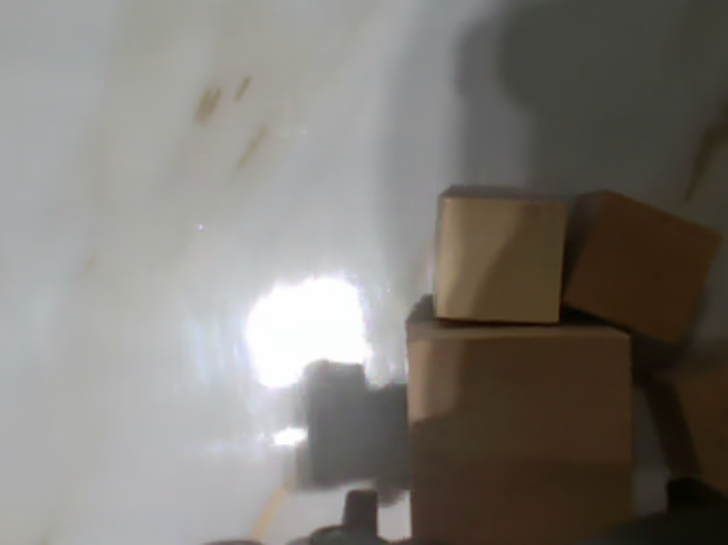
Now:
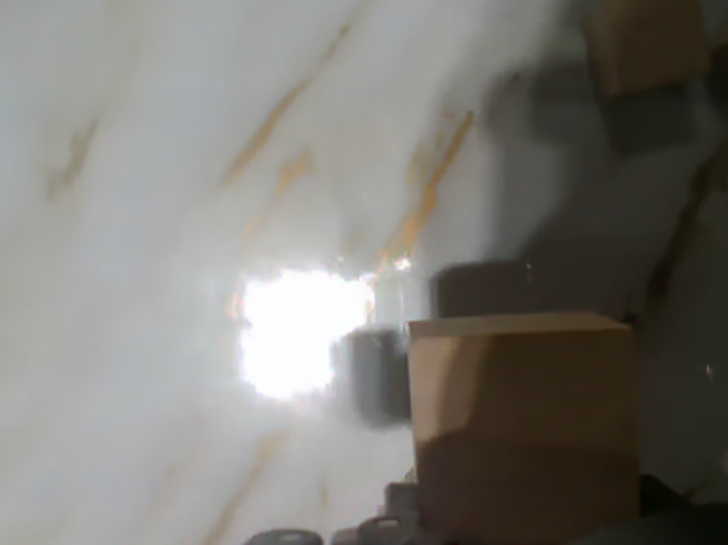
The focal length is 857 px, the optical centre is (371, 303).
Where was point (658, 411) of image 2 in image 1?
out of view
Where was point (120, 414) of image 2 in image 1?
out of view
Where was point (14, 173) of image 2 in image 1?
out of view
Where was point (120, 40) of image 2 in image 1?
[67, 445]
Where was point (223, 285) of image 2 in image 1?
out of view
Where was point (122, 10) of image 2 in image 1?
[66, 408]
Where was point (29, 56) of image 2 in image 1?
out of view
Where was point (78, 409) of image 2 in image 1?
out of view
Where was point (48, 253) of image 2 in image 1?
out of view
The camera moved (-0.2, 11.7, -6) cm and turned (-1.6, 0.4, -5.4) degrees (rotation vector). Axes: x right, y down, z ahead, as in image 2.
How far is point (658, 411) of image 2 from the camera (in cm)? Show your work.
Match in image 1: out of view, so can't triangulate
Depth by eye ≈ 31.0 cm
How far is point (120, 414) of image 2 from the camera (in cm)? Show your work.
Match in image 1: out of view, so can't triangulate
Depth by eye ≈ 31.4 cm
